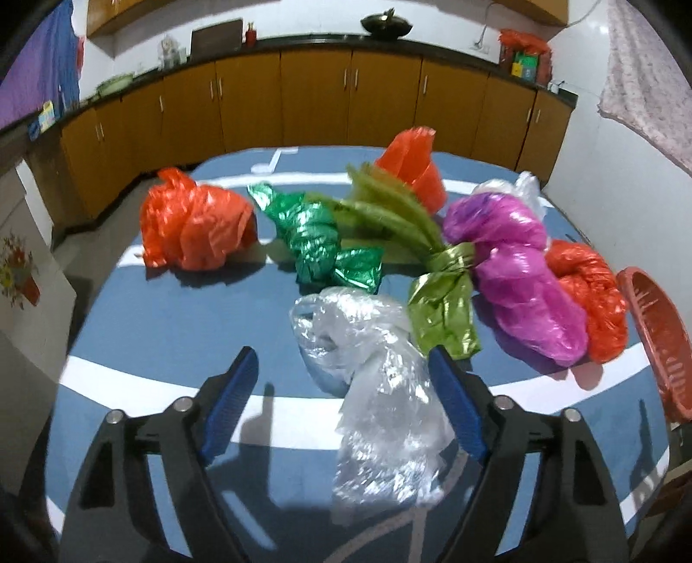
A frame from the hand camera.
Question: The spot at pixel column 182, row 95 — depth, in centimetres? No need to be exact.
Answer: 105 cm

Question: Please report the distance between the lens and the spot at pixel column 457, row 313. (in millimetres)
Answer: 138 mm

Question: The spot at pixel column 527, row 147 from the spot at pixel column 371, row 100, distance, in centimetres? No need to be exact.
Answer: 110 cm

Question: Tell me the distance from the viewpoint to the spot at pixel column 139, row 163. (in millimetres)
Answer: 1321 mm

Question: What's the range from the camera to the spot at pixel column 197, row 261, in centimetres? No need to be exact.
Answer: 17 cm

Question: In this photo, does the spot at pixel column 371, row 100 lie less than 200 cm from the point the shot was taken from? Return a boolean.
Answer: true

